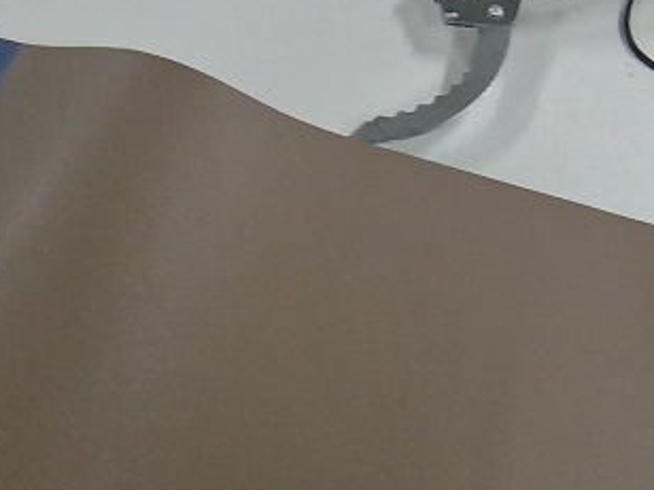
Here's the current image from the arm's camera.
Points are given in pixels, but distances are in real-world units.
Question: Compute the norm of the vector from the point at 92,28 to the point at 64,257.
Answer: About 20.8cm

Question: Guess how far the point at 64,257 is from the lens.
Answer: About 25.8cm

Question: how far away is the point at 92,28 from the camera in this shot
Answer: About 43.8cm

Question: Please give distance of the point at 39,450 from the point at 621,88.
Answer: About 31.5cm

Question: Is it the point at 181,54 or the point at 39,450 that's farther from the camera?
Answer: The point at 181,54

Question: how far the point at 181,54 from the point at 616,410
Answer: About 26.3cm

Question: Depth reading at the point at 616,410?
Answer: About 24.7cm

